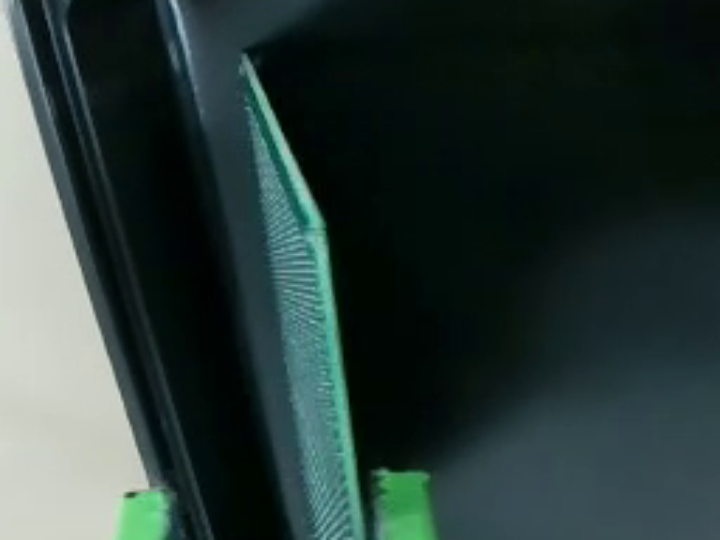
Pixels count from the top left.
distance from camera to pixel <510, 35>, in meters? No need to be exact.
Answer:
0.16 m
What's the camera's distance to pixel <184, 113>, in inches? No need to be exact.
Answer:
7 in
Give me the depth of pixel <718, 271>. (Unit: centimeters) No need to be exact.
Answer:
17 cm
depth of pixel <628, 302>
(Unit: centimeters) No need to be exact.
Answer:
18 cm
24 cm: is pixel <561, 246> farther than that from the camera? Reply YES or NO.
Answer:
NO
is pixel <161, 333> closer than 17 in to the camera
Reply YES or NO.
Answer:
YES
